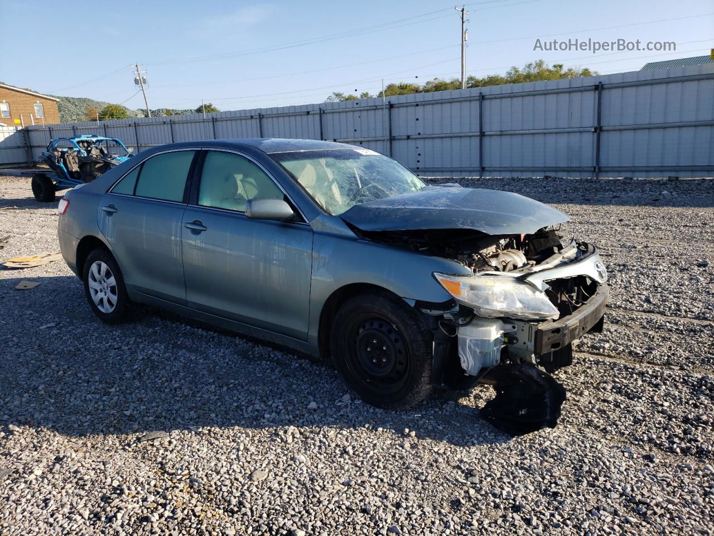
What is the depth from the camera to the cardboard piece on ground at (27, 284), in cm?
706.2
